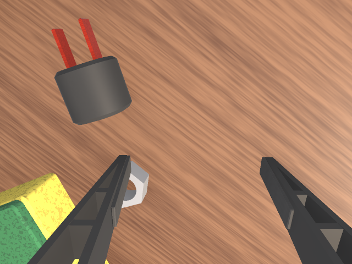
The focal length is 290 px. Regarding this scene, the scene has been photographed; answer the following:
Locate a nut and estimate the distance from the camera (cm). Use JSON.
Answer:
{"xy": [140, 184], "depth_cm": 14.1}

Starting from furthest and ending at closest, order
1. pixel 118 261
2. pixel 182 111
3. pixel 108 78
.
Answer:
1. pixel 118 261
2. pixel 182 111
3. pixel 108 78

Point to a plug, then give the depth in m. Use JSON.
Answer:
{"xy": [90, 81], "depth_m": 0.112}

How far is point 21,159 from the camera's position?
0.161 metres

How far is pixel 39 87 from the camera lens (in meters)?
0.145

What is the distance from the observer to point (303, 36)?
11.7cm

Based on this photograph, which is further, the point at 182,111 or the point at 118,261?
the point at 118,261

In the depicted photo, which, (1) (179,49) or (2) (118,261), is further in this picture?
(2) (118,261)

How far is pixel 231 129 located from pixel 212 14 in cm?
5.1

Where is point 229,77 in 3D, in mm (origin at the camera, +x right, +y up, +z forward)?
(23, 24, 127)

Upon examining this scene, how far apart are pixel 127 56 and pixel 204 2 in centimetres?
4.1

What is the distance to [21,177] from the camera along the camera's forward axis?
0.540ft

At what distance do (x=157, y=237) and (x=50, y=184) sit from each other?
0.210ft

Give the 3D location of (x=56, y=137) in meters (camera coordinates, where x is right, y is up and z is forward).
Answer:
(-0.063, -0.003, 0.152)

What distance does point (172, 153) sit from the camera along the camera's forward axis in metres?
0.144

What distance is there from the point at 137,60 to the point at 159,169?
54 mm

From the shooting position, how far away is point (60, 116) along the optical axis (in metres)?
0.148

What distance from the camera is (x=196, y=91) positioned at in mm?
132

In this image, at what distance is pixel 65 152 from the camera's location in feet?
0.506
